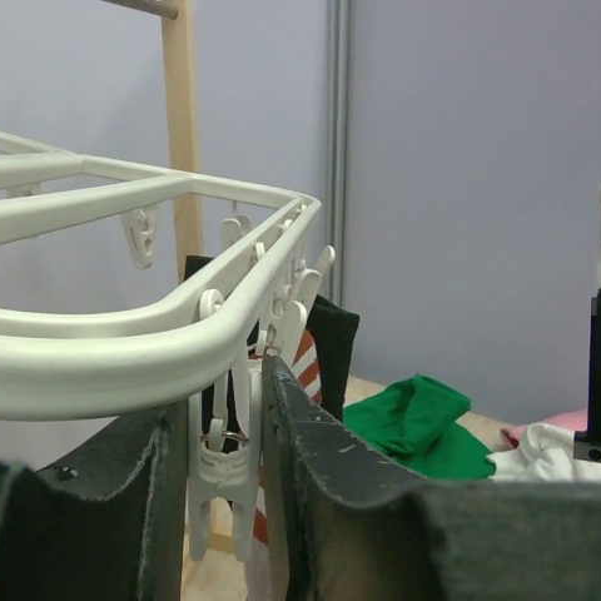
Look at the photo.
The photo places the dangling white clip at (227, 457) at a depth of 13.0 cm.
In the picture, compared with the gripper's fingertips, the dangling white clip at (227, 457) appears lower.
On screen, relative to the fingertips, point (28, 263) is higher.
